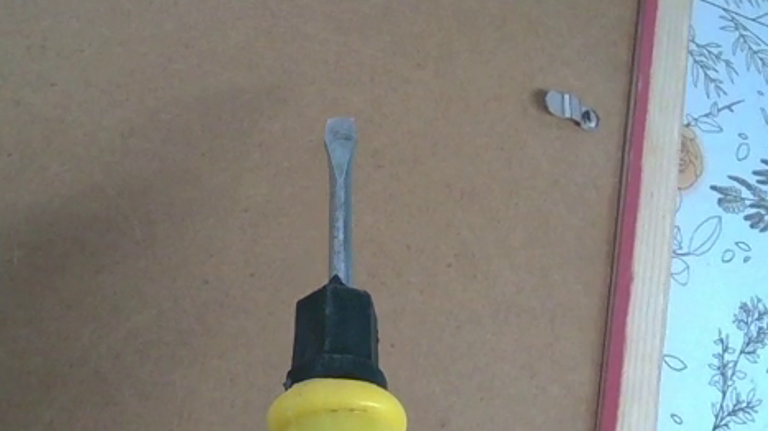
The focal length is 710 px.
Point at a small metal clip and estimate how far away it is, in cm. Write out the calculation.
Location: (563, 104)
Endpoints: (546, 96), (598, 122)
Size in pixels = √((598 - 546)² + (122 - 96)²) = 58 px
True size ≈ 1.9 cm
Depth = focal length × true size / size in pixels = 710 × 1.9 / 58 = 23.3 cm
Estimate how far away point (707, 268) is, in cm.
23.8
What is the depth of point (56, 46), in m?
0.18
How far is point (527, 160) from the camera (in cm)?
22.0
